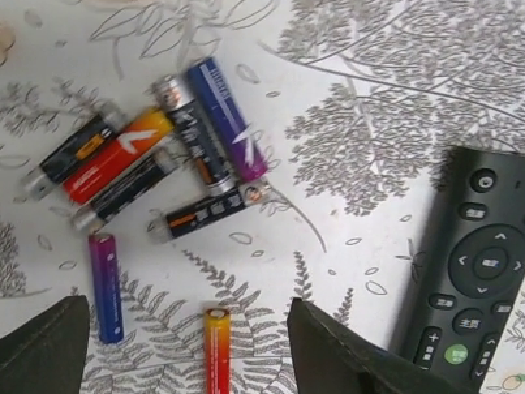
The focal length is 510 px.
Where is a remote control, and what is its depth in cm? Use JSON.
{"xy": [494, 201], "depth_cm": 17.8}
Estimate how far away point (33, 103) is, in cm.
17.4
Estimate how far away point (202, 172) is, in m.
0.177
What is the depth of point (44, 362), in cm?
10.6
